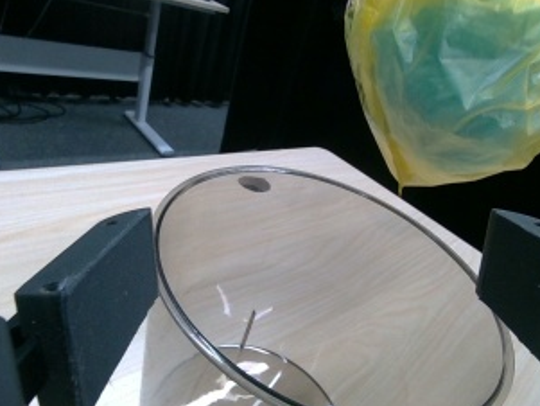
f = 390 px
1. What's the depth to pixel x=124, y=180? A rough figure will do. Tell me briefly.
About 477 mm from the camera.
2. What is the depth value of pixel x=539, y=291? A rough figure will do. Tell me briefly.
Its depth is about 78 mm.
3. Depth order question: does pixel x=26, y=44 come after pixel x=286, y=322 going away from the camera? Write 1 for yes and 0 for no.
1
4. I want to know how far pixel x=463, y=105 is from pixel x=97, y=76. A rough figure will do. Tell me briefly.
~1988 mm
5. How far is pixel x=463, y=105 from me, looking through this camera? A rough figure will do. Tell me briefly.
Roughly 183 mm from the viewpoint.
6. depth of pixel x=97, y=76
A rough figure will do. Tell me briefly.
1864 mm from the camera.
